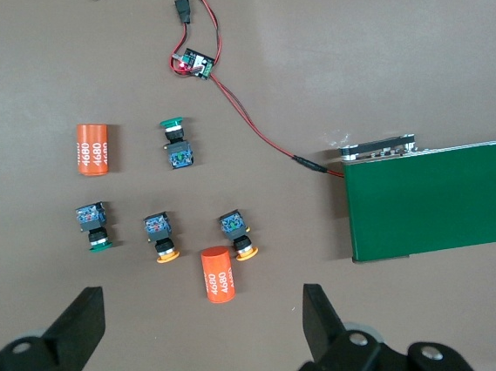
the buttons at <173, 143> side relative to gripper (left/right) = left
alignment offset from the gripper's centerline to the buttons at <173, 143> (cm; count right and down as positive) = -7.5, -6.5
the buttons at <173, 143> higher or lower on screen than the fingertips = higher
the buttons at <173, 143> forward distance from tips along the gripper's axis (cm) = 38.6
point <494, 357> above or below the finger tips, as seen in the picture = below
